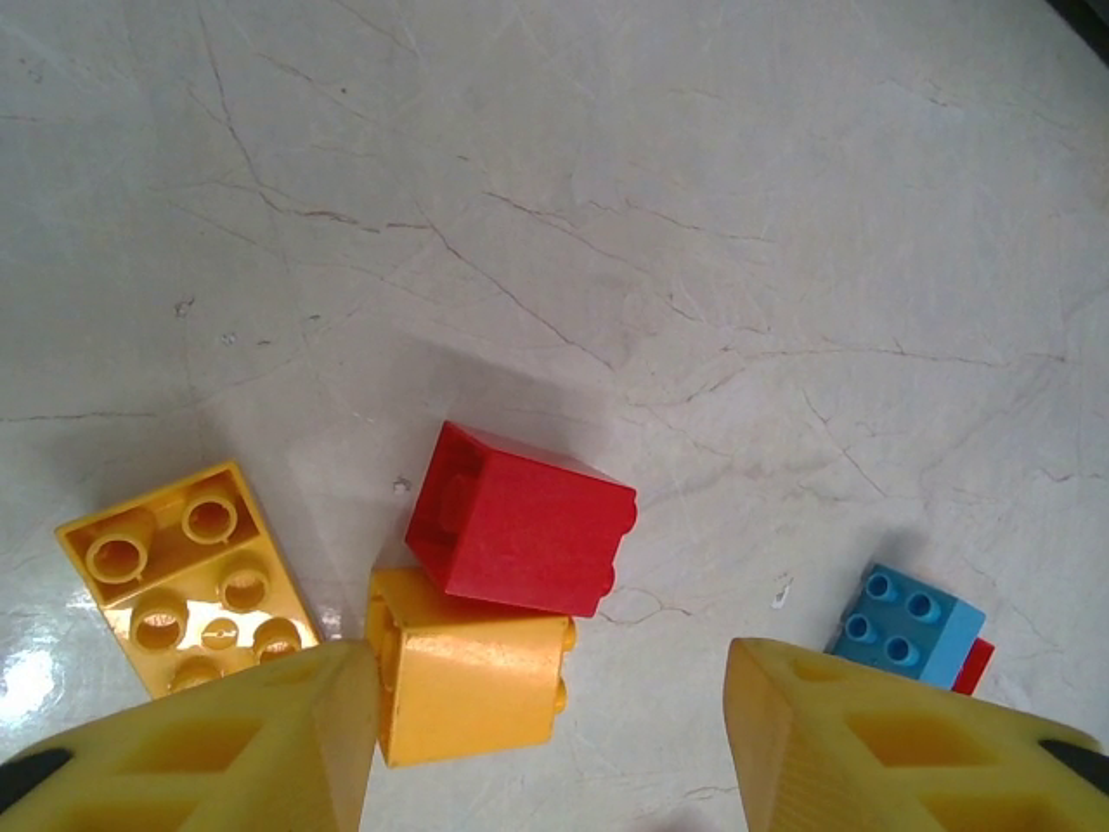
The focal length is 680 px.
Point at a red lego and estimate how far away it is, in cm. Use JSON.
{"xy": [522, 522], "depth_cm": 14.3}
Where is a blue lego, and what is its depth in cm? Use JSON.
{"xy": [901, 626], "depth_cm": 22.7}
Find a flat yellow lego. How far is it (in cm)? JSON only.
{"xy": [182, 581], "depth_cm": 12.8}
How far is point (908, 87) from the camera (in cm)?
20.9
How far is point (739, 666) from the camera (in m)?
0.087
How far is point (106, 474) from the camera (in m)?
0.136
